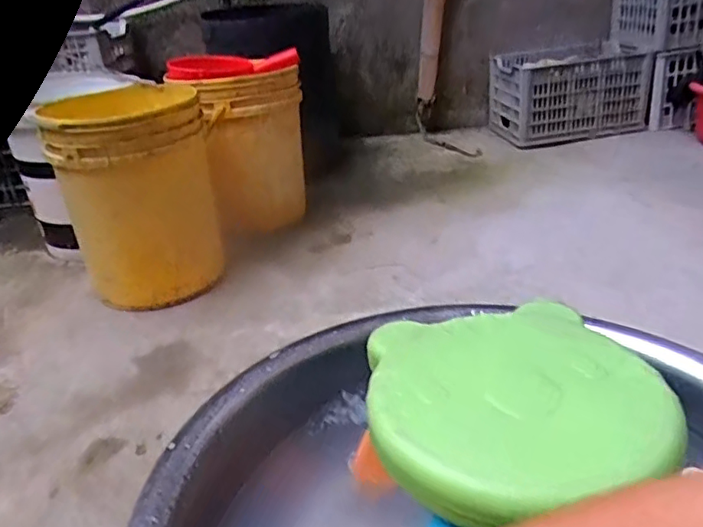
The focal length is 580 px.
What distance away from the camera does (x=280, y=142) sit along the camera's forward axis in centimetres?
135.2

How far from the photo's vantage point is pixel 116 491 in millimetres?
723

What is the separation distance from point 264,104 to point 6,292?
67.9 centimetres

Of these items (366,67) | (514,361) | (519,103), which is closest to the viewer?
(514,361)

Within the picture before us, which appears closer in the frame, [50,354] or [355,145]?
[50,354]

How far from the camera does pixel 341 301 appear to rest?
111.1 cm

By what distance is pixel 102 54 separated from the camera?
60.51 inches

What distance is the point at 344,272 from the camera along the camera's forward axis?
121.1 cm

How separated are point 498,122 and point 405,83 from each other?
1.155ft

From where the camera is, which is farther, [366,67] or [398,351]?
[366,67]

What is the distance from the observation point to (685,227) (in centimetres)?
127.1

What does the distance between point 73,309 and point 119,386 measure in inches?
11.25

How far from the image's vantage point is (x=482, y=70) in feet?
7.460

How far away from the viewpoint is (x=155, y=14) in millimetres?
1817

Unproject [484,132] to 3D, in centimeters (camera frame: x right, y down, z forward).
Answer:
(48.0, -47.2, 211.0)

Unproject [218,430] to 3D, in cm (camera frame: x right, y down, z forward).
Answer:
(-12.3, 15.4, 53.9)

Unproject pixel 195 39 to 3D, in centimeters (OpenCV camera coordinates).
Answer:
(-49.0, -70.4, 183.4)

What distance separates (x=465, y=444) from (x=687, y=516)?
158mm

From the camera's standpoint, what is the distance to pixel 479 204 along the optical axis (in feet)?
5.463

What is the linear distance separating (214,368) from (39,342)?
0.348 metres

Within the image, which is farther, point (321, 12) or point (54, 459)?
point (321, 12)

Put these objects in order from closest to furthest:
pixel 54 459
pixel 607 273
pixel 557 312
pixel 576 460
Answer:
pixel 576 460, pixel 557 312, pixel 54 459, pixel 607 273

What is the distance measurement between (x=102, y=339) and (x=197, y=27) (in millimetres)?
1148
